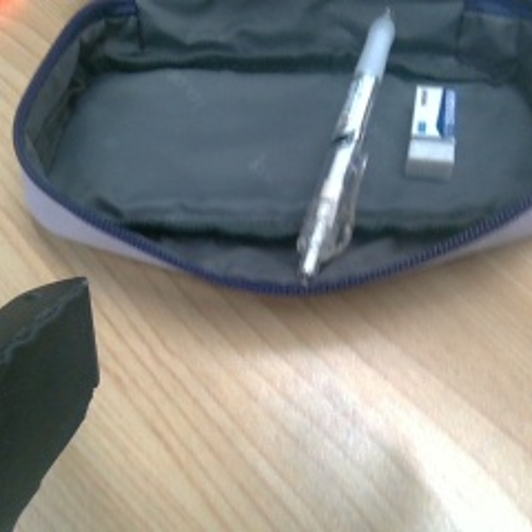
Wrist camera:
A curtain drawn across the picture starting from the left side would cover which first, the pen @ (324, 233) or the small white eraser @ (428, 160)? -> the pen
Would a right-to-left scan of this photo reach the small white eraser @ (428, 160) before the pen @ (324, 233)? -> yes
